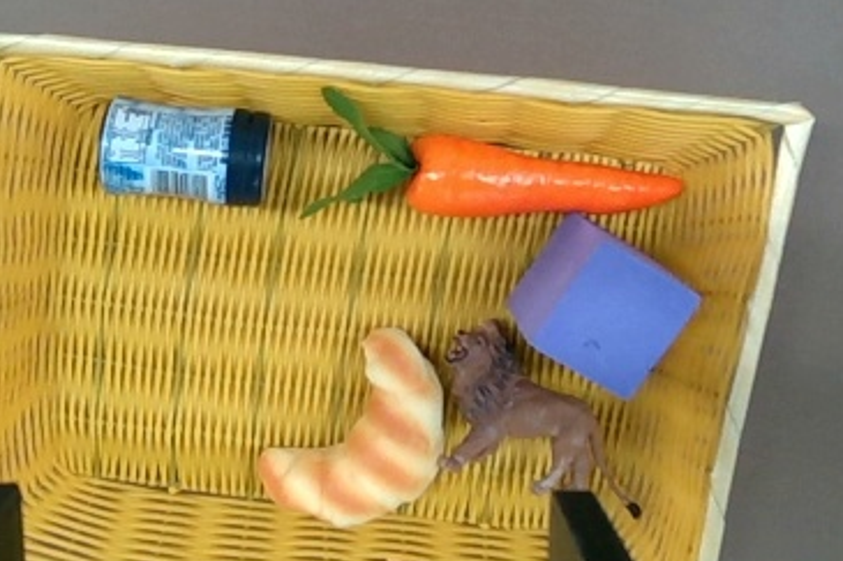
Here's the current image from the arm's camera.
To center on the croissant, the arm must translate right.
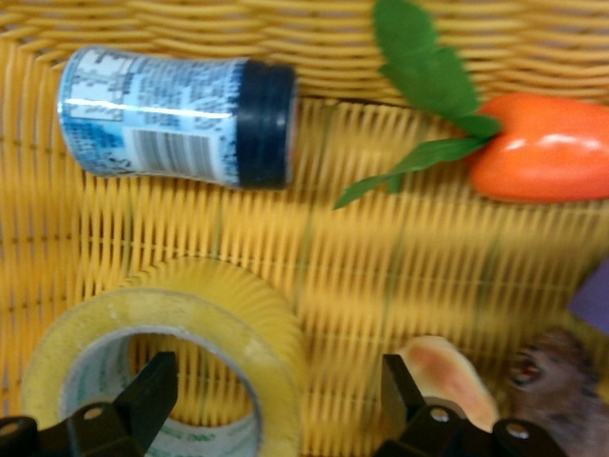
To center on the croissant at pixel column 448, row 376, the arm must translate right.
